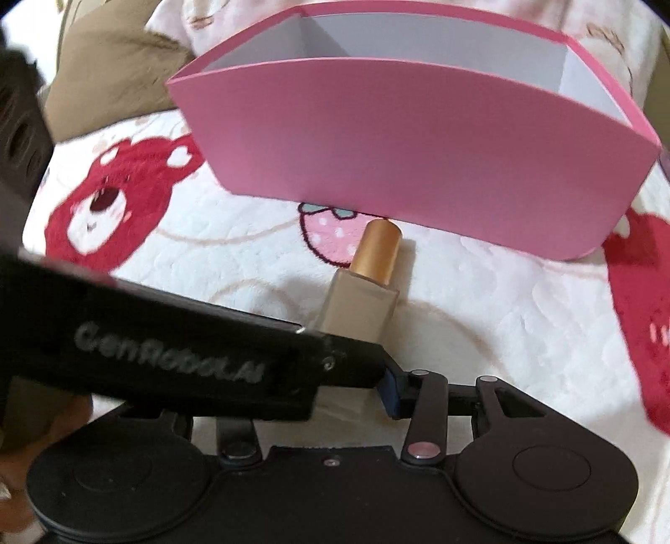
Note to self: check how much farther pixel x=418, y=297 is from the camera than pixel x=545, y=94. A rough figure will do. around 81 millimeters
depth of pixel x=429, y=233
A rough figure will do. around 191 millimeters
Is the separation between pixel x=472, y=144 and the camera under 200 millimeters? yes
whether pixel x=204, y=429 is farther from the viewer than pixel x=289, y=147 no
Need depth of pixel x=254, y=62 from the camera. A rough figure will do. around 215 millimeters
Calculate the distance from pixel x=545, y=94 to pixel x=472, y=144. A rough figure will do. around 46 millimeters
